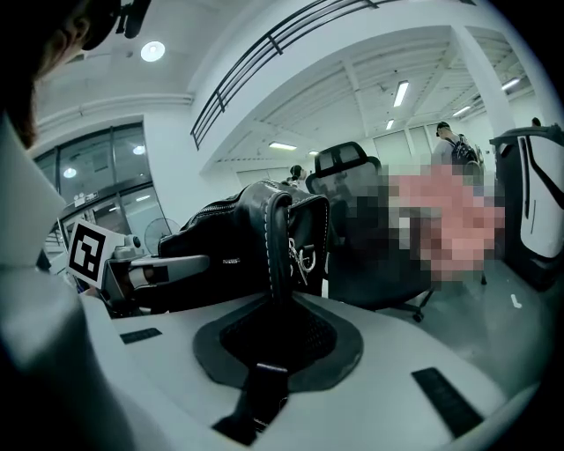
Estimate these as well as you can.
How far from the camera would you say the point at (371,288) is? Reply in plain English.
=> By my estimate, the point at (371,288) is 0.49 meters from the camera.
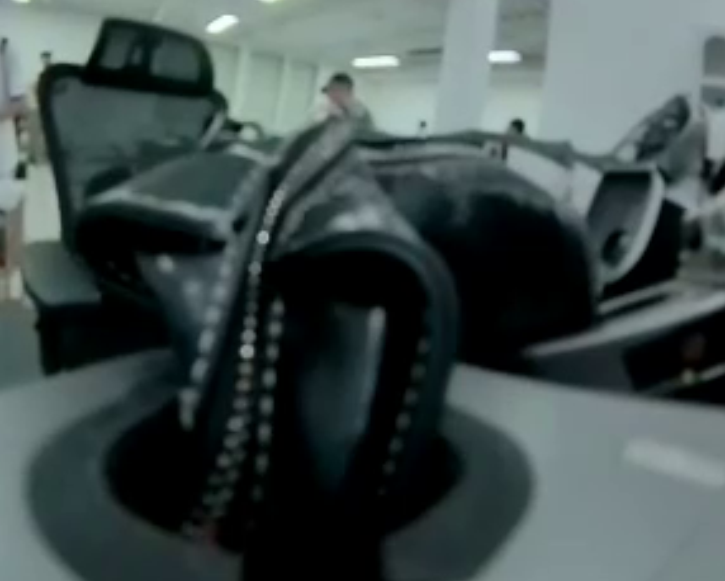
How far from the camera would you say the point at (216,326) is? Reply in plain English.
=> By my estimate, the point at (216,326) is 0.08 meters from the camera.
